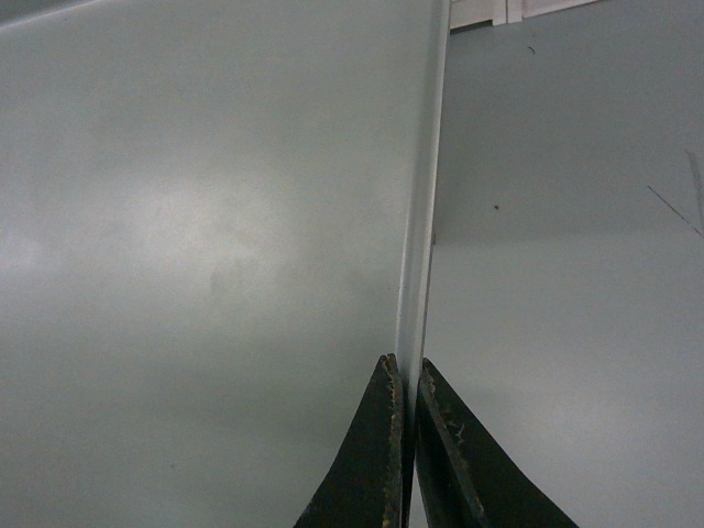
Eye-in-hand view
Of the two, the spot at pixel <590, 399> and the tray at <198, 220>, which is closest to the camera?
The tray at <198, 220>
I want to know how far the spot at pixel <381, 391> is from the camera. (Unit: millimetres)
Roughly 83 millimetres
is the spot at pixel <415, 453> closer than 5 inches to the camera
Yes
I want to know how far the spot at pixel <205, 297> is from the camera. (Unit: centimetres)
Roughly 12.6 centimetres
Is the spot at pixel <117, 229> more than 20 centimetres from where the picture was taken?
No
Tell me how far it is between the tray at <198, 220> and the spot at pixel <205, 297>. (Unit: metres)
Roughly 0.024 metres
